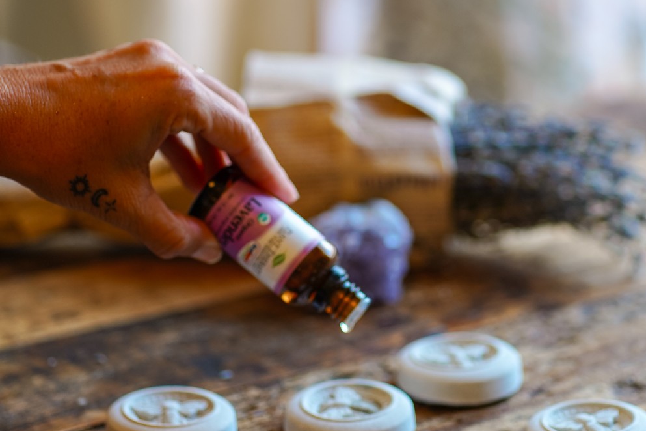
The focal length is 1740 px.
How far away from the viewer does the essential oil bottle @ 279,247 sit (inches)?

approx. 19.7 inches

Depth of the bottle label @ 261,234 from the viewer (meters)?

approx. 0.504 meters

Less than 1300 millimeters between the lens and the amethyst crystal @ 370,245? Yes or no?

yes

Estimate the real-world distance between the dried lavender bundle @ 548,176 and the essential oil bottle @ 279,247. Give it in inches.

approx. 6.7 inches

